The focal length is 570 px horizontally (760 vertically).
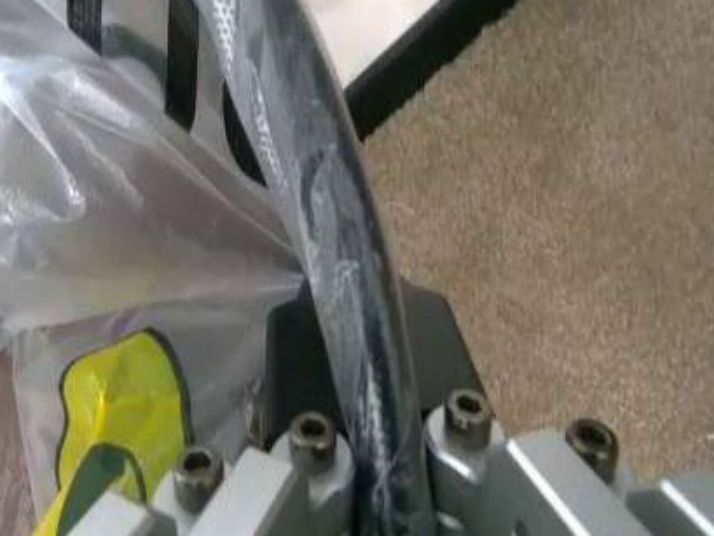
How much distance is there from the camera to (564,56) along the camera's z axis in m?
0.47

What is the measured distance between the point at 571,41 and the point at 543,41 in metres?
0.02

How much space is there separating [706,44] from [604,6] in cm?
7.5

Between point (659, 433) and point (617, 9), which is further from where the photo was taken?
point (617, 9)

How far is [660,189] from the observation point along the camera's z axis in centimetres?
41.0

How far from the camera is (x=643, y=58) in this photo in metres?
0.44

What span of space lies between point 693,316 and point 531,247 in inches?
4.19

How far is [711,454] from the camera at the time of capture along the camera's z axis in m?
0.35

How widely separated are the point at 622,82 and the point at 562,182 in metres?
0.07

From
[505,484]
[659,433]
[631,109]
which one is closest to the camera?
[505,484]

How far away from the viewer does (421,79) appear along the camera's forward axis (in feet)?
1.71

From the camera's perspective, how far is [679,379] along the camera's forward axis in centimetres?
37.2

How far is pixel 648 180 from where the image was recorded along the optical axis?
0.42 metres

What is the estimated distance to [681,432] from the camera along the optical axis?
1.189 ft

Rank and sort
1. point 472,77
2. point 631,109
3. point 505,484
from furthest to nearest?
1. point 472,77
2. point 631,109
3. point 505,484

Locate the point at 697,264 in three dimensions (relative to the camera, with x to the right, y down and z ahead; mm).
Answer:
(211, -1, 387)

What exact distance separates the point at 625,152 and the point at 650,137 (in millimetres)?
17

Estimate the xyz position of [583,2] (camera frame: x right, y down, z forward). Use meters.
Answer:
(0.177, -0.157, 0.478)

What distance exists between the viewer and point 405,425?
9.1 cm

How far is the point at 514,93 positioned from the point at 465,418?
42.4cm

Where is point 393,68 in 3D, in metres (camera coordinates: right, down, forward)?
(0.029, -0.129, 0.504)

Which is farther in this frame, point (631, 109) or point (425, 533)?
point (631, 109)
